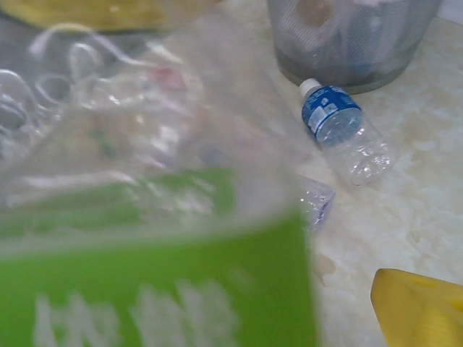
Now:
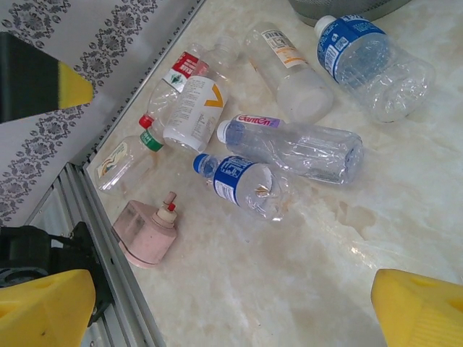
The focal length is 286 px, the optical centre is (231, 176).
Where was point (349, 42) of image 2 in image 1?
[337, 109]
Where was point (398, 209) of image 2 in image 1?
[354, 261]
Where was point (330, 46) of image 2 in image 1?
[319, 107]
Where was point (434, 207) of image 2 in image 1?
[383, 265]
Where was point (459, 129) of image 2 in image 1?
[403, 202]
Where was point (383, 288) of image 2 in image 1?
on the gripper
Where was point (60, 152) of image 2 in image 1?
out of view
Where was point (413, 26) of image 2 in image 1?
[375, 110]
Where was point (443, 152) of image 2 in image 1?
[391, 219]
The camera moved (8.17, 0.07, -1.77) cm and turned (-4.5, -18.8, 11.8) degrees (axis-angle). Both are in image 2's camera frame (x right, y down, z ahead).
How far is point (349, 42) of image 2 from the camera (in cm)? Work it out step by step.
Same point in image 1: (337, 109)
Lens distortion: small
Without the rotation = (337, 109) rotated by (4.5, 18.8, -11.8) degrees = (444, 32)
Parallax in x = 444 - 349 = 95 px
Pixels from centre = 444 - 231 = 213 px
Depth = (focal length * move right - pixels from centre * move ahead) / parallax = (286 * 8.17 - 213 * (-1.77)) / 95 = (2336.62 - (-377.01)) / 95 = 2713.63 / 95 = 28.6 cm
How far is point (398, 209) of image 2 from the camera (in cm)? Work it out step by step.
Same point in image 1: (354, 261)
Lens distortion: small
Without the rotation = (354, 261) rotated by (4.5, 18.8, -11.8) degrees = (502, 211)
Parallax in x = 502 - 398 = 104 px
Pixels from centre = 502 - 231 = 271 px
Depth = (focal length * move right - pixels from centre * move ahead) / parallax = (286 * 8.17 - 271 * (-1.77)) / 104 = (2336.62 - (-479.67)) / 104 = 2816.29 / 104 = 27.1 cm
